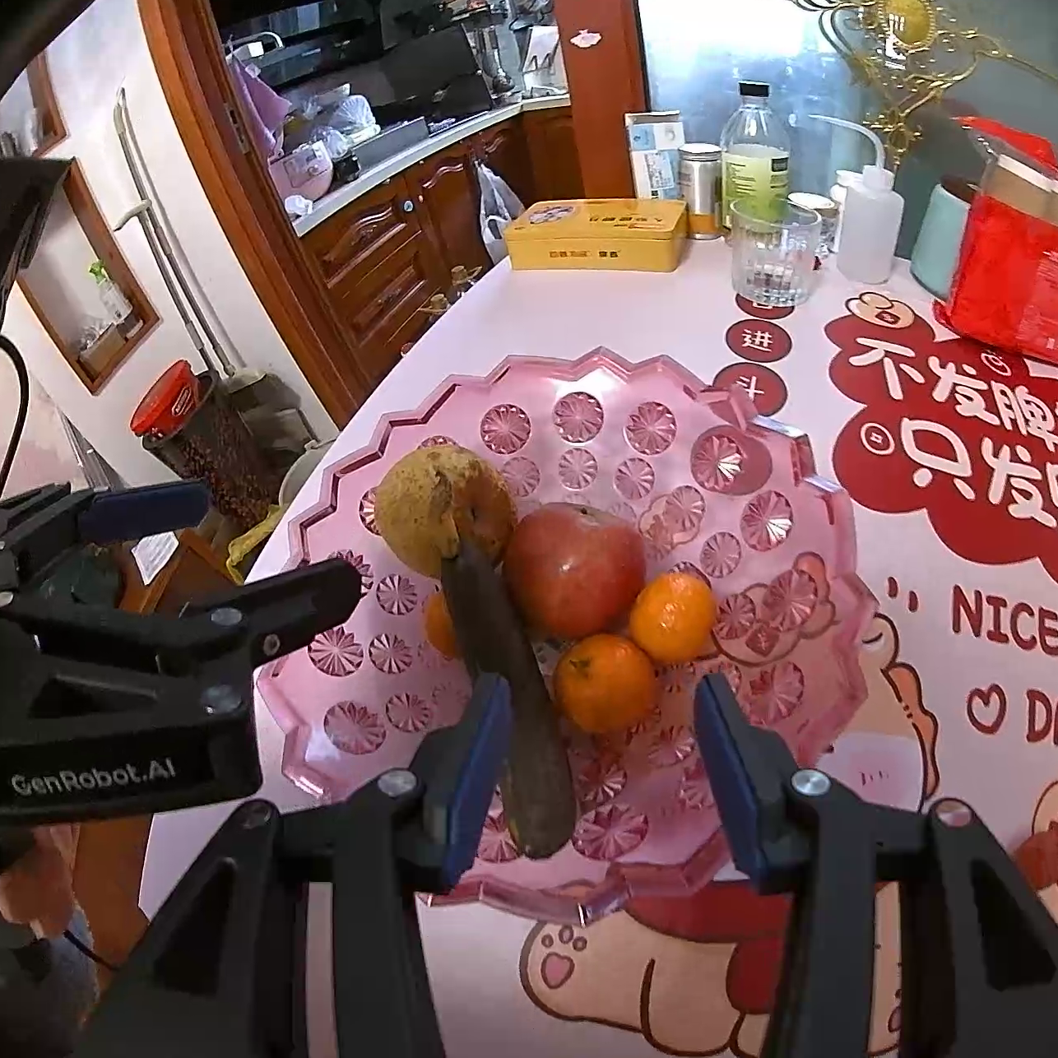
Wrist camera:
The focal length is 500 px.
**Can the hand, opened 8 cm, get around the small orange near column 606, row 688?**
Yep.

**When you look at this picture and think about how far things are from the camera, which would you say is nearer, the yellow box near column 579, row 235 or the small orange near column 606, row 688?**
The small orange.

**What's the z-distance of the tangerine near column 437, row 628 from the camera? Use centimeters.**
23.4 cm.

